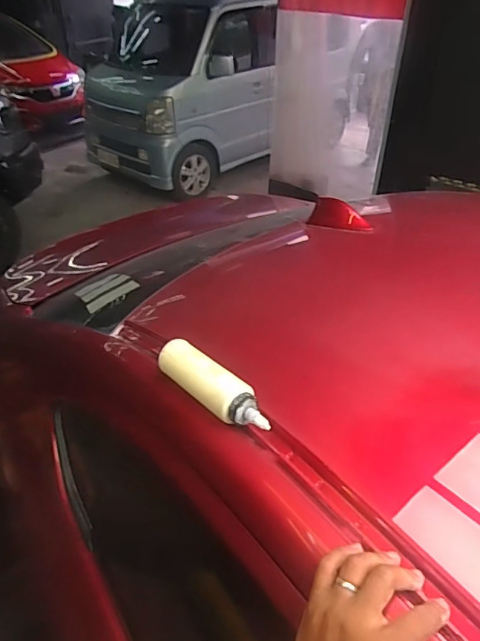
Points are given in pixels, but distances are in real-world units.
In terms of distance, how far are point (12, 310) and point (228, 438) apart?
0.97 meters

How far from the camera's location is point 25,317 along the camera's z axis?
1.31 meters

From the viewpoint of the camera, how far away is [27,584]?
1.90 m

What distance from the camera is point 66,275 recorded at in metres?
1.67

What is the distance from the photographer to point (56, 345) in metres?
1.43

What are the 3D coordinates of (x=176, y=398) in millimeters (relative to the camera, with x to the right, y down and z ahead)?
(-90, 111, 648)

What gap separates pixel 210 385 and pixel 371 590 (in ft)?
0.92

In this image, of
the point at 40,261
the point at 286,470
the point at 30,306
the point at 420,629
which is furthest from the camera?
the point at 40,261

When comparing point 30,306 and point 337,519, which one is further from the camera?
point 30,306

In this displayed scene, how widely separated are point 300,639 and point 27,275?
5.204 feet

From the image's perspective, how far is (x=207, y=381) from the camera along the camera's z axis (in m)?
0.57

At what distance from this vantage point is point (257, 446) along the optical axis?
0.56 meters

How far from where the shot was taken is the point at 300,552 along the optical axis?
0.49 meters

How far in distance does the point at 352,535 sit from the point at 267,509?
0.10 metres

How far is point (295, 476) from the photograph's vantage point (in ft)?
1.73

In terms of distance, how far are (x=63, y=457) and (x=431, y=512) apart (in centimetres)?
69.1

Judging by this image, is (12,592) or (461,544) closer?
(461,544)

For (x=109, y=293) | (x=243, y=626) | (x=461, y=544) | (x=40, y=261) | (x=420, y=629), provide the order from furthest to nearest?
(x=40, y=261)
(x=243, y=626)
(x=109, y=293)
(x=461, y=544)
(x=420, y=629)

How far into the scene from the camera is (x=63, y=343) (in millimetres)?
1415

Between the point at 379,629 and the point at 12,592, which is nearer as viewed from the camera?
the point at 379,629

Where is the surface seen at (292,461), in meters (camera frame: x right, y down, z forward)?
(0.062, 0.168, 0.543)

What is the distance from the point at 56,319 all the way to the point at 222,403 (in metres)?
0.95

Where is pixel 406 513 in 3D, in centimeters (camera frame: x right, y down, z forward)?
(27.2, 31.5, 74.8)
